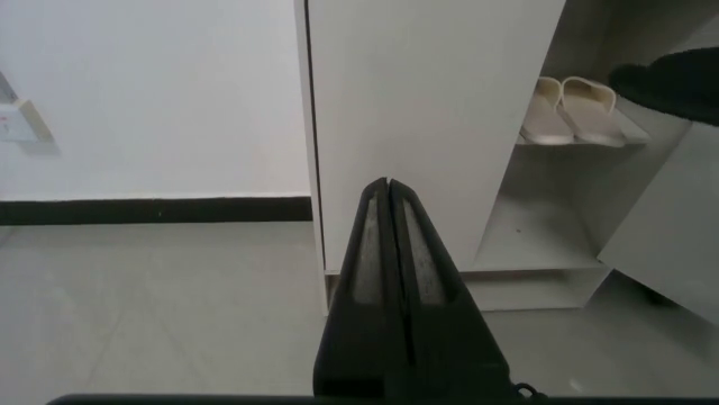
The depth of point [75, 119] is 0.78 m.
Of point [343, 109] and point [181, 59], the lower depth value goes to point [343, 109].
Relative to the camera, point [664, 246] sits at a depth of 0.62 m.
The camera sees point [551, 133] at a depth of 0.57 m.
